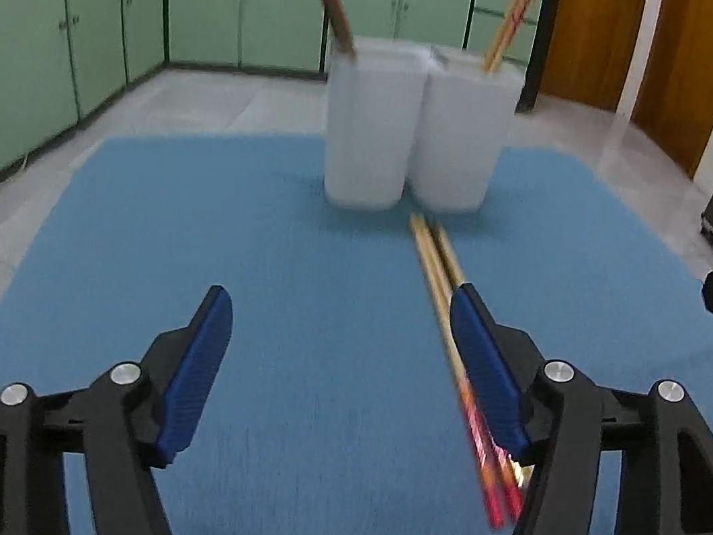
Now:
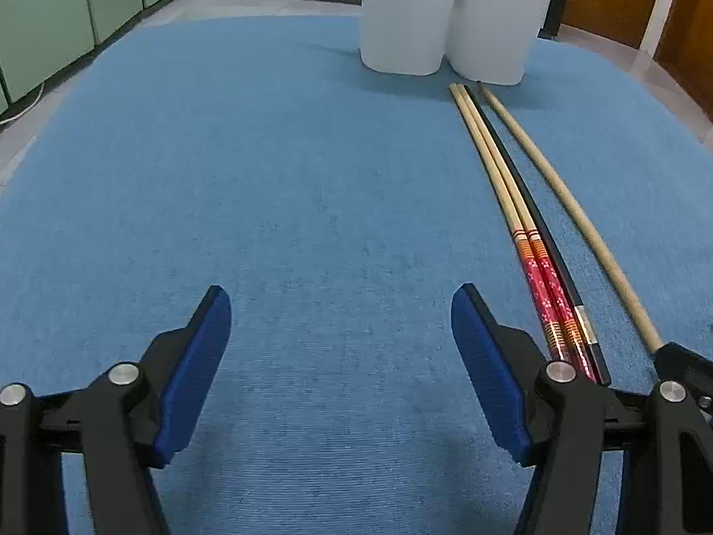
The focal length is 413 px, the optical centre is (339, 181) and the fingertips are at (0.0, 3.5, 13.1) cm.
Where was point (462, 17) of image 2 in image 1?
[423, 151]
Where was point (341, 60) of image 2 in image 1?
[305, 189]
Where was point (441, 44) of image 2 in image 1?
[401, 177]
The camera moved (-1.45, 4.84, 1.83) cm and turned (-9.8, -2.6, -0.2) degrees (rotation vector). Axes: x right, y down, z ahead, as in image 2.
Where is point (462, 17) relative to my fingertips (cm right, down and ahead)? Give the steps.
Match in image 1: (423, 151)
Lens distortion: too large to triangulate
Depth by eye ≈ 28.7 cm
Right of the camera ≈ 9.4 cm
Down from the camera ≈ -12.6 cm
Offset = (right, down, depth) - fingertips = (9.4, -12.6, 28.7) - (0.0, 3.5, 13.1) = (9.4, -16.1, 15.6) cm
If I closed now, would that point be between the fingertips? no
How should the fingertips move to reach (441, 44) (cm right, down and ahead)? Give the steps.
Match in image 1: (401, 177)
Lens distortion: too large to triangulate
Depth by eye ≈ 30.6 cm
Right of the camera ≈ 8.0 cm
Down from the camera ≈ -10.8 cm
Offset = (right, down, depth) - fingertips = (8.0, -10.8, 30.6) - (0.0, 3.5, 13.1) = (8.0, -14.3, 17.5) cm
If I closed now, would that point be between the fingertips? no
